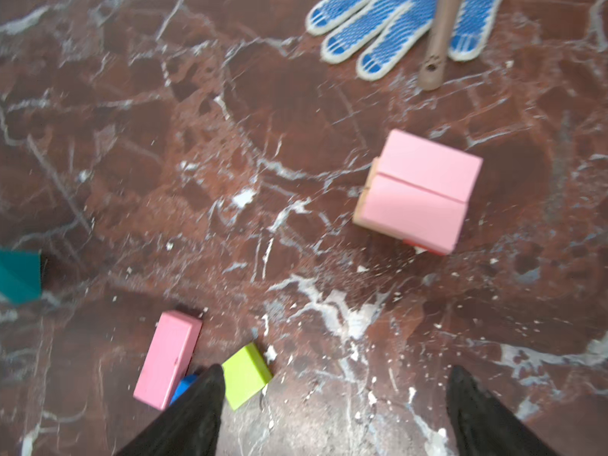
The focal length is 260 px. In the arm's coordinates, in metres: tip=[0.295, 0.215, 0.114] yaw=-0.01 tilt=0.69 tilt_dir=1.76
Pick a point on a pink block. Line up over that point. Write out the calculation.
Pink block: pixel (178, 328)
Going straight down, the gripper lands at: (353, 330)
Gap right in the image ~ -0.135 m
Gap up in the image ~ 0.002 m
Image right, in the arm's axes = (cos(yaw), sin(yaw)) = (cos(-0.01), sin(-0.01)) = (1.000, -0.010)
Image up, in the arm's axes = (-sin(yaw), cos(yaw)) = (0.010, 1.000)
Move = gap right * image right + gap up * image up = -0.135 * (1.000, -0.010) + 0.002 * (0.010, 1.000) = (-0.135, 0.003) m
Goal = tip + move = (0.295, 0.215) + (-0.135, 0.003) = (0.160, 0.218) m
Distance to move = sqrt((-0.135)**2 + 0.003**2) = 0.135 m
Lined up before the move (within 0.02 m)? 0.135 >= 0.02, so no
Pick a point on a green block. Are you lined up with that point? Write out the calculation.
Green block: pixel (247, 374)
Going straight down, the gripper lands at: (353, 330)
Gap right in the image ~ -0.077 m
Gap up in the image ~ -0.027 m
Image right, in the arm's axes = (cos(yaw), sin(yaw)) = (cos(-0.01), sin(-0.01)) = (1.000, -0.010)
Image up, in the arm's axes = (-sin(yaw), cos(yaw)) = (0.010, 1.000)
Move = gap right * image right + gap up * image up = -0.077 * (1.000, -0.010) + (-0.027) * (0.010, 1.000) = (-0.077, -0.026) m
Goal = tip + move = (0.295, 0.215) + (-0.077, -0.026) = (0.218, 0.189) m
Distance to move = sqrt((-0.077)**2 + (-0.026)**2) = 0.081 m
Lined up (within 0.02 m)? 0.081 >= 0.02, so no
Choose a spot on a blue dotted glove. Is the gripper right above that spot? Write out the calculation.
Blue dotted glove: pixel (358, 19)
Going straight down, the gripper lands at: (353, 330)
Gap right in the image ~ 0.011 m
Gap up in the image ~ 0.259 m
Image right, in the arm's axes = (cos(yaw), sin(yaw)) = (cos(-0.01), sin(-0.01)) = (1.000, -0.010)
Image up, in the arm's axes = (-sin(yaw), cos(yaw)) = (0.010, 1.000)
Move = gap right * image right + gap up * image up = 0.011 * (1.000, -0.010) + 0.259 * (0.010, 1.000) = (0.014, 0.259) m
Goal = tip + move = (0.295, 0.215) + (0.014, 0.259) = (0.309, 0.474) m
Distance to move = sqrt(0.014**2 + 0.259**2) = 0.259 m
Lined up (within 0.02 m)? 0.259 >= 0.02, so no
